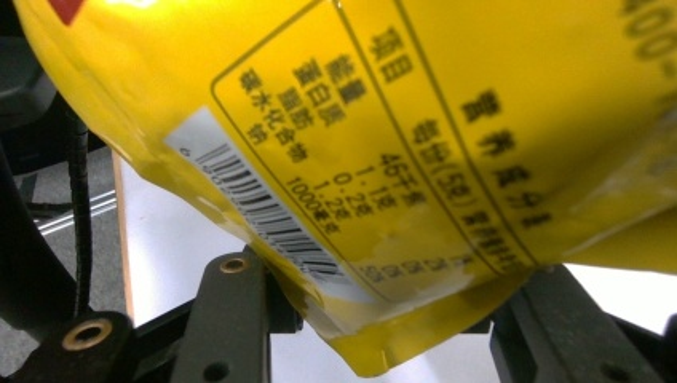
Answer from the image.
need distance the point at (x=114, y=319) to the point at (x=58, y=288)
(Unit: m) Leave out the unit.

0.311

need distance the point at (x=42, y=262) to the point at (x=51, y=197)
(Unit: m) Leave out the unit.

1.090

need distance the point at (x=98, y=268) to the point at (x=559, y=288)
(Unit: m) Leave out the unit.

1.161

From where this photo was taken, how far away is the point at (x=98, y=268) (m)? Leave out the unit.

0.961

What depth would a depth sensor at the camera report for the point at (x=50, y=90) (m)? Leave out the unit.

0.187

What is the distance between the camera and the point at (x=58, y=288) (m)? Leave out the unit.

0.294

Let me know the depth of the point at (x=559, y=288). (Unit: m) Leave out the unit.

0.065

